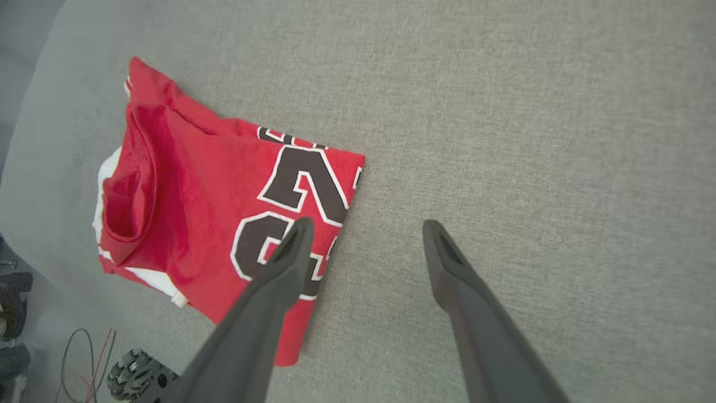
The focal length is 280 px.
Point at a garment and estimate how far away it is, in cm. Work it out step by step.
Pixel: (210, 181)
Opposite edges: (174, 301), (251, 123)
Span in pixels = √((251 - 174)² + (301 - 123)²) = 194 px
Actual span ≈ 14.9 cm
Depth = focal length · actual span / span in pixels = 280 · 14.9 / 194 = 21.5 cm
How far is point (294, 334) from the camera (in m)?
0.173
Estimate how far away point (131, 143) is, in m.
0.217
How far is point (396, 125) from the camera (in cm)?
18.0
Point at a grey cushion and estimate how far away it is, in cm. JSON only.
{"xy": [523, 109], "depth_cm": 15.8}
